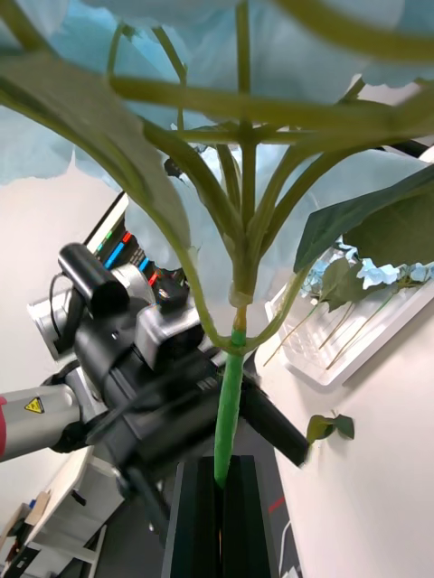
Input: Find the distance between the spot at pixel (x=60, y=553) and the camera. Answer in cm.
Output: 331
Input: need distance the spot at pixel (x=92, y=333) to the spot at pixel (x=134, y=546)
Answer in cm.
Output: 310
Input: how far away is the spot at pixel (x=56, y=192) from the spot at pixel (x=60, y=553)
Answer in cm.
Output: 333
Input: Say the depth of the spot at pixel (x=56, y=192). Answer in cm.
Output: 209
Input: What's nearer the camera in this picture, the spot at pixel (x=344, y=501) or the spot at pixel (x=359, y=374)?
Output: spot at pixel (x=344, y=501)
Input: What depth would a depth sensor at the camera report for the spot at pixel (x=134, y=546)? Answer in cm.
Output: 268
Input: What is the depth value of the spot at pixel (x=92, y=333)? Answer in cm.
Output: 30
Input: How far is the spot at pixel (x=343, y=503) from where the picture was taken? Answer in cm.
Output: 53
